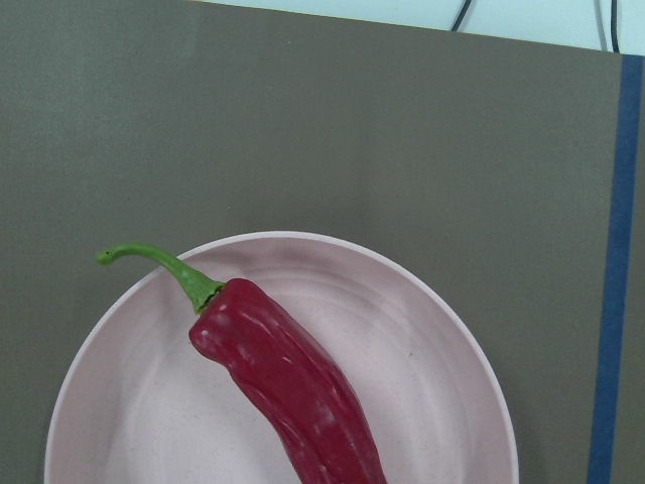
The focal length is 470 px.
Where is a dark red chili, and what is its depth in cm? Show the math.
Position in the image: (293, 394)
Edges: (232, 378), (295, 320)
Apparent size = sqrt((295 - 232)^2 + (378 - 320)^2) = 86 px
Physical size: about 3.6 cm
Distance from the camera = focal length * physical size / apparent size = 470 * 3.6 / 86 = 19.7 cm
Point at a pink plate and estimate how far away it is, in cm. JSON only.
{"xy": [433, 404], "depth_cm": 21.6}
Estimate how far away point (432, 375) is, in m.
0.216
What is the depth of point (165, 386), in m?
0.227
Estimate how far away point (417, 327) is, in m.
0.216
